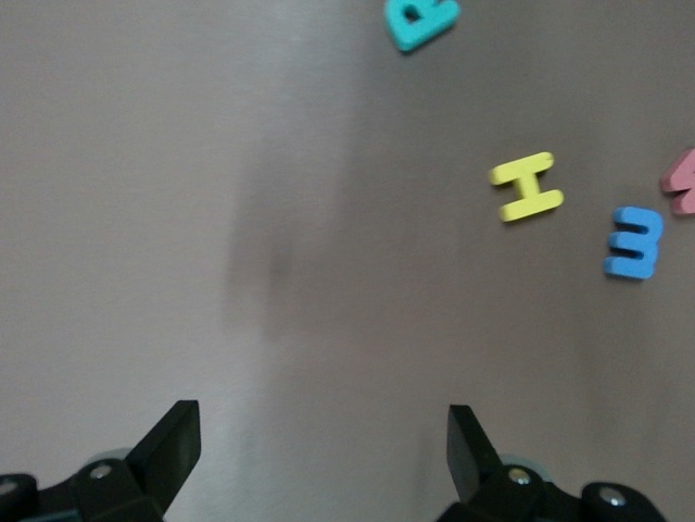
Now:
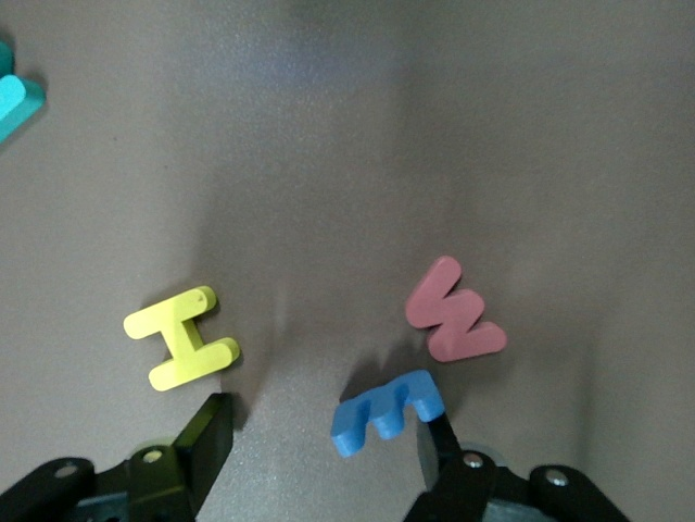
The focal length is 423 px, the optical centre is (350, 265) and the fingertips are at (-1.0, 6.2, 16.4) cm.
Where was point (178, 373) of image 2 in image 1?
[525, 208]
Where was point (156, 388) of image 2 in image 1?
[505, 219]
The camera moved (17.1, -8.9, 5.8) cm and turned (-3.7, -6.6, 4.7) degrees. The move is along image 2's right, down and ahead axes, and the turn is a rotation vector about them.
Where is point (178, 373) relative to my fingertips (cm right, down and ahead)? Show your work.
In image 1: (525, 208)
Lens distortion: small
Without the rotation = (525, 208) rotated by (3.7, 6.6, -4.7) degrees = (581, 159)
Disparity in x = 581 - 178 = 403 px
Pixels from centre = 581 - 350 = 231 px
Depth = (focal length * move right - pixels from centre * move ahead) / disparity = (423 * 17.1 - 231 * 5.8) / 403 = (7233.3 - 1339.8) / 403 = 5893.5 / 403 = 14.6 cm
Right of the camera = (x - centre x) * depth / focal length = (178 - 350) * 14.6 / 423 = -5.9 cm
Down from the camera = (y - centre y) * depth / focal length = (373 - 265) * 14.6 / 423 = 3.7 cm
Offset = (right, down, depth) - fingertips = (-5.9, 3.7, 14.6) - (-1.0, 6.2, 16.4) = (-4.9, -2.5, -1.8) cm
Would closing now pinch that exact spot? no
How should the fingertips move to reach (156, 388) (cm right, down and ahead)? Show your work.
In image 1: (505, 219)
Lens distortion: small
Without the rotation = (505, 219) rotated by (3.7, 6.6, -4.7) degrees = (559, 173)
Disparity in x = 559 - 156 = 403 px
Pixels from centre = 559 - 350 = 209 px
Depth = (focal length * move right - pixels from centre * move ahead) / disparity = (423 * 17.1 - 209 * 5.8) / 403 = (7233.3 - 1212.2) / 403 = 6021.1 / 403 = 14.9 cm
Right of the camera = (x - centre x) * depth / focal length = (156 - 350) * 14.9 / 423 = -6.8 cm
Down from the camera = (y - centre y) * depth / focal length = (388 - 265) * 14.9 / 423 = 4.3 cm
Offset = (right, down, depth) - fingertips = (-6.8, 4.3, 14.9) - (-1.0, 6.2, 16.4) = (-5.8, -1.9, -1.5) cm
Would closing now pinch that exact spot? no
